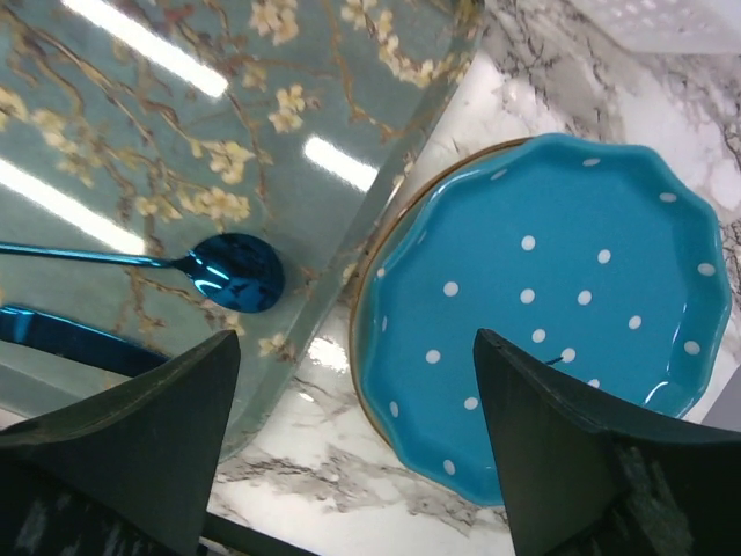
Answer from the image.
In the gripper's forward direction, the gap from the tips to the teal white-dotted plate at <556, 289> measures 6.7 centimetres.
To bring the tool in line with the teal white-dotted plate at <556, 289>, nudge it right.
